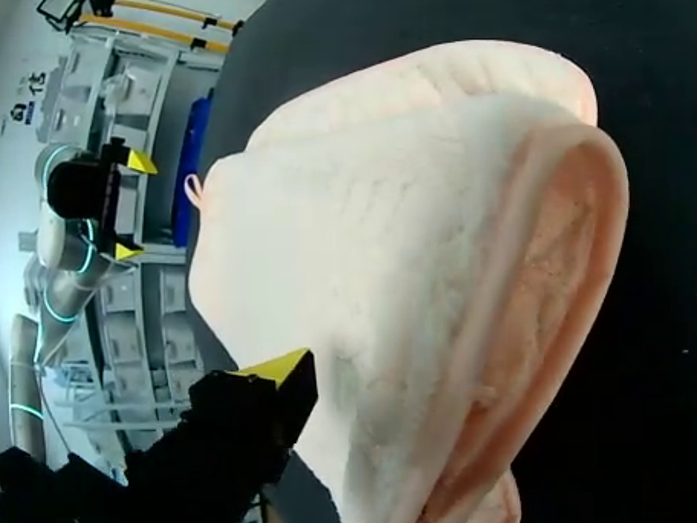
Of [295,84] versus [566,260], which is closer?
[566,260]

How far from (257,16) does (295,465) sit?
65.2 centimetres

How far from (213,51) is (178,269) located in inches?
53.63

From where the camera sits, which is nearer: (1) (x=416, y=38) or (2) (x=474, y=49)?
(2) (x=474, y=49)

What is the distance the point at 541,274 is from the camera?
77mm

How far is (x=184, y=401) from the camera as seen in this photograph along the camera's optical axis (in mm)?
1895

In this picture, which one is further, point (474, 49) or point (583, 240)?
point (474, 49)

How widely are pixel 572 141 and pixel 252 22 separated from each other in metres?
0.613

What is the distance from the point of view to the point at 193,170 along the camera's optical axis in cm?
143.6

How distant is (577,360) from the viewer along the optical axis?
8.1 centimetres

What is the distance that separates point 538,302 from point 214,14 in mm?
2389

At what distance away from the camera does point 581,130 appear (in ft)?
0.193

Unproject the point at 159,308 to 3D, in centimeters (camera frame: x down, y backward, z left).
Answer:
(29.8, -176.2, 119.8)

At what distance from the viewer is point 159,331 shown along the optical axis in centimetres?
178.3

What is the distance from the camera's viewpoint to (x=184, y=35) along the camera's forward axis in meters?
1.434

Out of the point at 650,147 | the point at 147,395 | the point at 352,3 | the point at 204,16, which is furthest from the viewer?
the point at 147,395

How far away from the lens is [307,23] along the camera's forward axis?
0.251 metres

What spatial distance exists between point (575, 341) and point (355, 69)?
0.189m

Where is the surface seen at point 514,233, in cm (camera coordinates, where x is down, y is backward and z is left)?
(-0.7, -6.9, -3.9)

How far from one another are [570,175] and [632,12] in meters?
0.073

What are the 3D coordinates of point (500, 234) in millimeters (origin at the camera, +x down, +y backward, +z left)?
(-6, -70, -36)

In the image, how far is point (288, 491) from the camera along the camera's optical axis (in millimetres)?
277

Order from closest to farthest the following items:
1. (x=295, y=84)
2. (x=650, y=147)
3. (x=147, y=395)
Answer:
(x=650, y=147) < (x=295, y=84) < (x=147, y=395)
